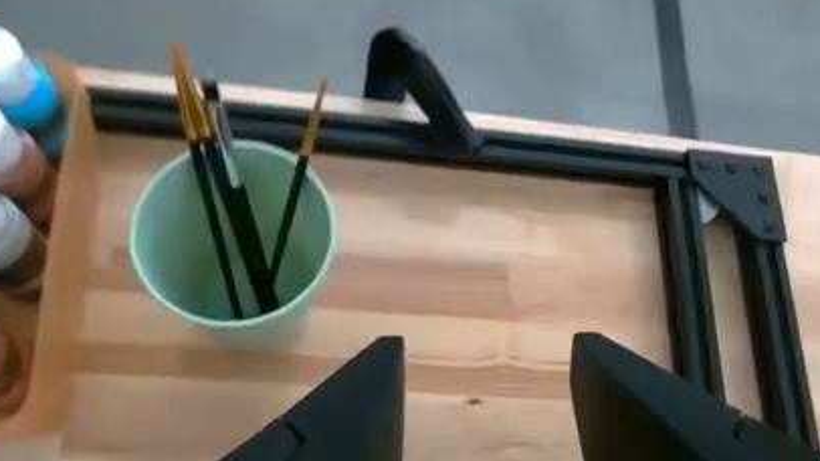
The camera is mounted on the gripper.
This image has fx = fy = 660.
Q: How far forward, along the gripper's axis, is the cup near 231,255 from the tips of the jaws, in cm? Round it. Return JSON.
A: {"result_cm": 20}
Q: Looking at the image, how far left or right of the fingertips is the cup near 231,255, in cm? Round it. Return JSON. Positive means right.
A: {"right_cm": -11}
